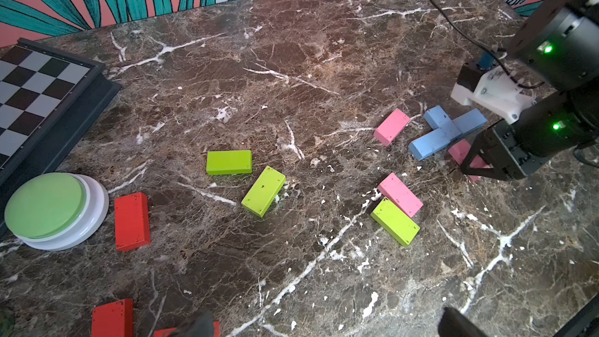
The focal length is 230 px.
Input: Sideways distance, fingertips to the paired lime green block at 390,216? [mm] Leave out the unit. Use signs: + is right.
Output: 88
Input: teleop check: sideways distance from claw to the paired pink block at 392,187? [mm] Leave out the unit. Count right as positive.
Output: 96
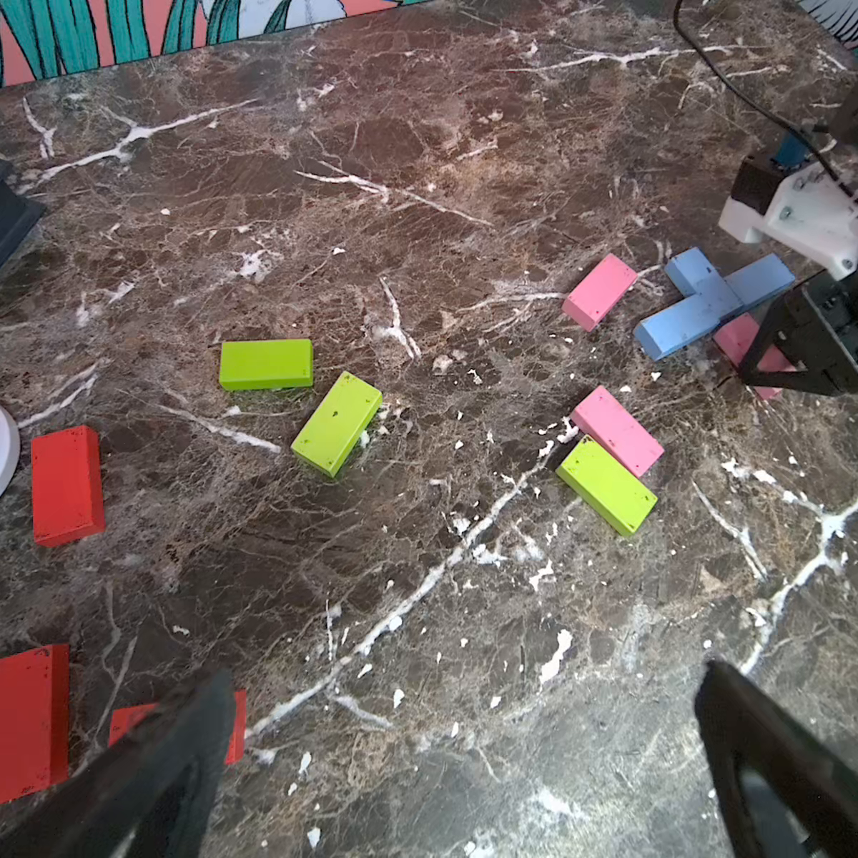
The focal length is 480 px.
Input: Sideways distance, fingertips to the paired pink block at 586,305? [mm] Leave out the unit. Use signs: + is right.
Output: 95
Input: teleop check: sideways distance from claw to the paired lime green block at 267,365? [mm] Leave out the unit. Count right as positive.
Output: -130
